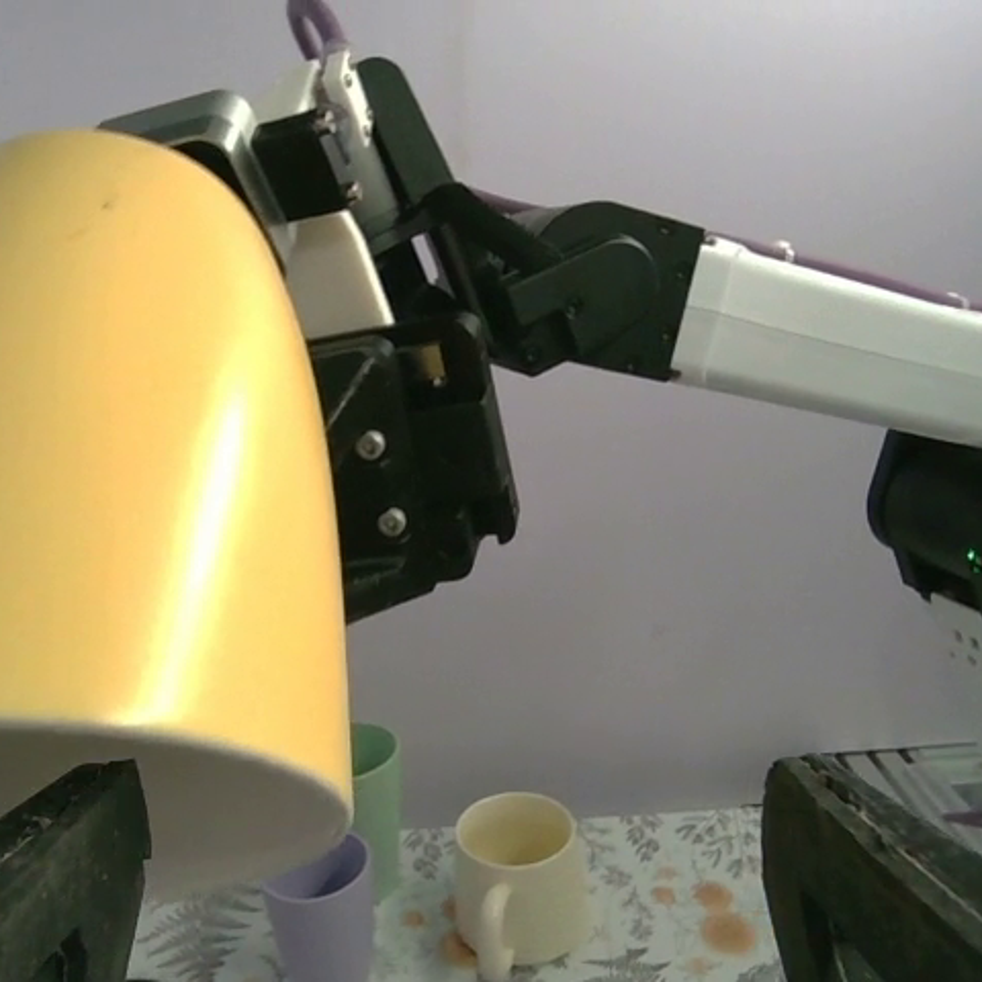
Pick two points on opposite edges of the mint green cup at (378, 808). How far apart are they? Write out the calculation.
Real size ≈ 14.1 cm
Endpoints: (376, 724), (381, 898)
Apparent size = √((381 − 376)² + (898 − 724)²) = 174 px
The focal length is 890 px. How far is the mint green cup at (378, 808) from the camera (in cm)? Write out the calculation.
Distance = focal length × real size ÷ apparent size = 890 × 14.1 ÷ 174 = 72.1 cm
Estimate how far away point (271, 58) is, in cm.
70.2
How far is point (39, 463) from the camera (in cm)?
9.2
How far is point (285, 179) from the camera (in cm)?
20.8
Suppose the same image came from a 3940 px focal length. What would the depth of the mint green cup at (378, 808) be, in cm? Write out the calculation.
Distance = focal length × real size ÷ apparent size = 3940 × 14.1 ÷ 174 = 319.3 cm
